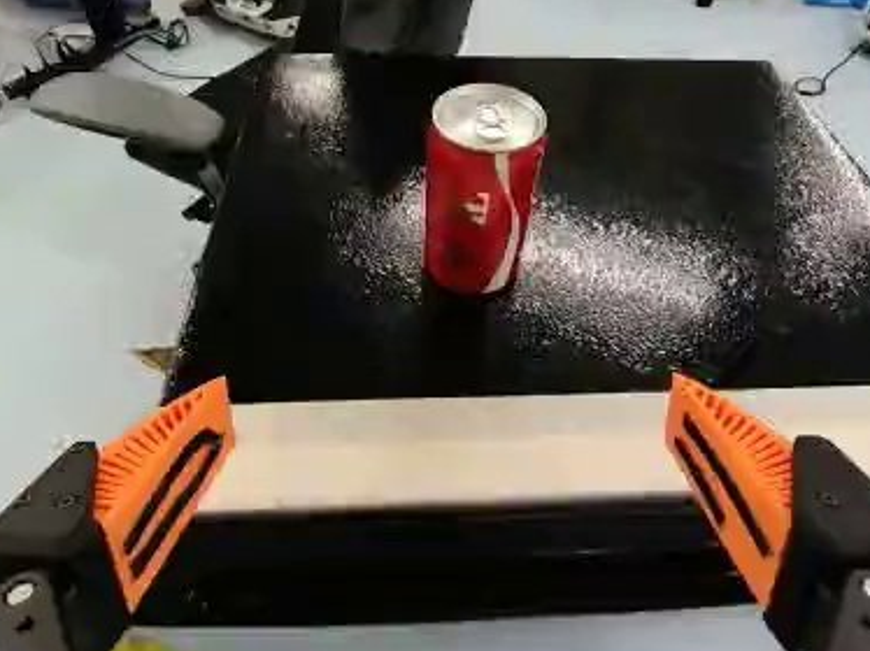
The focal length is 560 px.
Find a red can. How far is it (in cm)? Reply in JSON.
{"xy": [485, 142], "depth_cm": 26.5}
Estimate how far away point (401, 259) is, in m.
0.352
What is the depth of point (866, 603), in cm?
10.2
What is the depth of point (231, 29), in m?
2.098
